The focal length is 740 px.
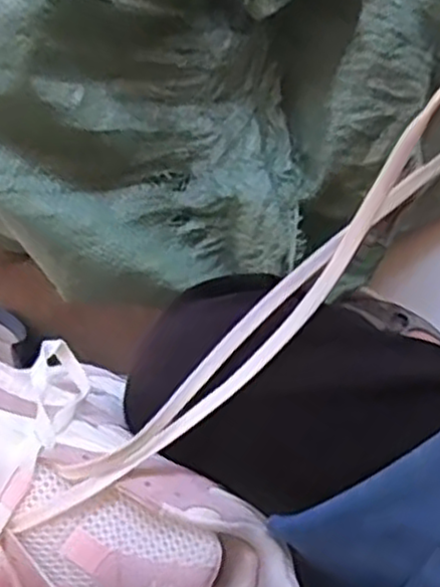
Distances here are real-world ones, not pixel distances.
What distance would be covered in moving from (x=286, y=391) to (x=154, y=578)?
0.114 metres

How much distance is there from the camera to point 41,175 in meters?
0.507

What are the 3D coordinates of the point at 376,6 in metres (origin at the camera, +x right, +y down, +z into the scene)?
(0.112, -0.200, 0.569)

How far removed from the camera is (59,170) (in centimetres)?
52.2

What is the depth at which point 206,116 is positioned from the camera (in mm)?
606

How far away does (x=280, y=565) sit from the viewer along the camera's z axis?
0.377m

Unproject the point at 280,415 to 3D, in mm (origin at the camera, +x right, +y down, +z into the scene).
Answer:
(31, 63, 372)

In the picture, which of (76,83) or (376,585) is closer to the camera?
(376,585)

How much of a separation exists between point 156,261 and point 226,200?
7.8 centimetres

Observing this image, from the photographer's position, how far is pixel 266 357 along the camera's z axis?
37.9cm

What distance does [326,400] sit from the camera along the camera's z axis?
0.375 meters

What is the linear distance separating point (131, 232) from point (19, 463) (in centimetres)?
24.1

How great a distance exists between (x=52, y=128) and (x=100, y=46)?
0.219ft

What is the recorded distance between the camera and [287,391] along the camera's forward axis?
0.375 m

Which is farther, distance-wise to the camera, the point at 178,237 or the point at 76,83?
the point at 178,237

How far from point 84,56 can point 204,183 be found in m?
0.134

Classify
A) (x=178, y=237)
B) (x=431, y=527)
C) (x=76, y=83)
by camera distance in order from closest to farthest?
(x=431, y=527) → (x=76, y=83) → (x=178, y=237)

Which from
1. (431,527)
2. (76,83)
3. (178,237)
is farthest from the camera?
(178,237)

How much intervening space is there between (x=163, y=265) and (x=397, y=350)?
0.211 meters

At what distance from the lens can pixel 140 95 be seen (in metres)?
0.571

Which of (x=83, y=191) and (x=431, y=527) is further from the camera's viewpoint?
(x=83, y=191)

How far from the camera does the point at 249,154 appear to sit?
598 mm

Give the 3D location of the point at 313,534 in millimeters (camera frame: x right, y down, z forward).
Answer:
(48, 122, 362)
